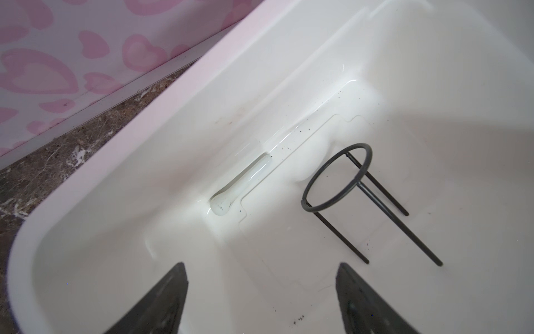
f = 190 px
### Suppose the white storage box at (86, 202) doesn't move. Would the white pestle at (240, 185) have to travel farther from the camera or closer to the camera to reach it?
Closer

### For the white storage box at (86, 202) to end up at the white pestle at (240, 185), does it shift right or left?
Right

